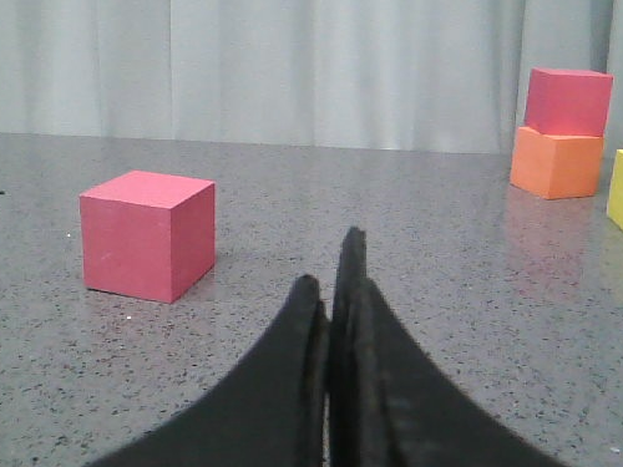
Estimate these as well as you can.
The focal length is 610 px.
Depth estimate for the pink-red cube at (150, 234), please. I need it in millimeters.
365 millimeters
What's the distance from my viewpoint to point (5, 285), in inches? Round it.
16 inches
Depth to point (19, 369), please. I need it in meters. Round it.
0.31 meters
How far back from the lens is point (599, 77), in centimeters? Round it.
57 centimeters
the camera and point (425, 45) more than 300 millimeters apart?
yes
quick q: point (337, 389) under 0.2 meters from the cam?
yes
